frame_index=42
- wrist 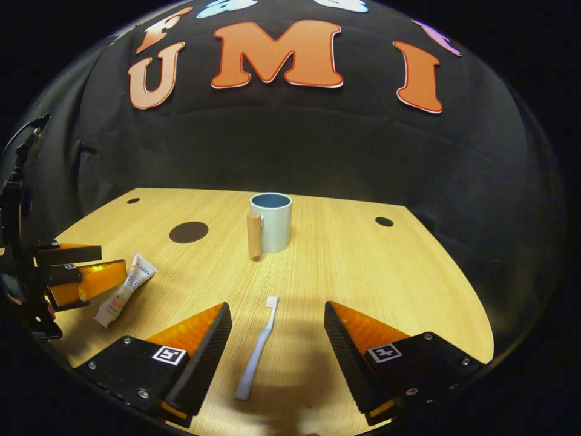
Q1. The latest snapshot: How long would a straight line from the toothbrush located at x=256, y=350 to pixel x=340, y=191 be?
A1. Close to 53.2 centimetres.

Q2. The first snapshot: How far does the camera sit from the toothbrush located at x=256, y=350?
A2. The depth is 15.9 centimetres.

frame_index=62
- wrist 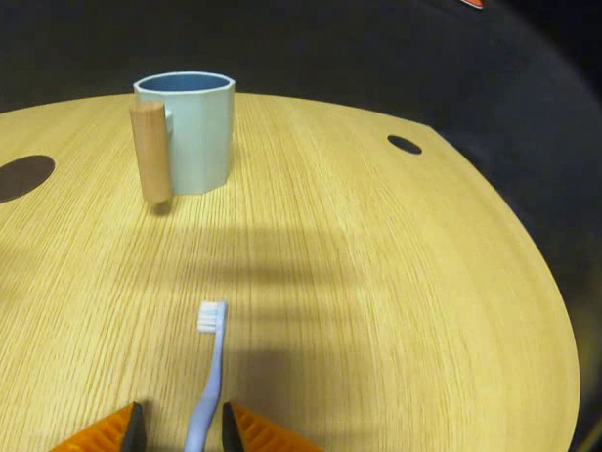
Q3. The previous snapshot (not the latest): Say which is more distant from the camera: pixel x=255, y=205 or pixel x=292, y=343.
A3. Pixel x=255, y=205 lies farther out.

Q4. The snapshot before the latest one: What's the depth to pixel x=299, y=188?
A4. Somewhere near 59.4 centimetres.

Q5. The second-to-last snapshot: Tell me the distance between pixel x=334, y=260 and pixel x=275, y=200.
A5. That's roughly 16.4 centimetres.

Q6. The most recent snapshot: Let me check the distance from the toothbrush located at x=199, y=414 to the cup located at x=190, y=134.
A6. My estimate is 19.2 centimetres.

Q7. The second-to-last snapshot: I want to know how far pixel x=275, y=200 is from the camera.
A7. It's roughly 35.6 centimetres from the lens.

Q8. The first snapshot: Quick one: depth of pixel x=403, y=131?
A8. Approximately 42.8 centimetres.

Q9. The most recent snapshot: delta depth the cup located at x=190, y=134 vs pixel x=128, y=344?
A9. My estimate is 6.7 centimetres.

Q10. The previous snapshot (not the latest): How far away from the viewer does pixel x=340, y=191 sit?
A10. 58.5 centimetres.

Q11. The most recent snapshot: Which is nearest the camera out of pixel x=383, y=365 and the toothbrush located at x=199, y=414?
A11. The toothbrush located at x=199, y=414.

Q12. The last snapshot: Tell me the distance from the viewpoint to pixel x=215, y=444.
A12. It's roughly 10.6 centimetres from the lens.

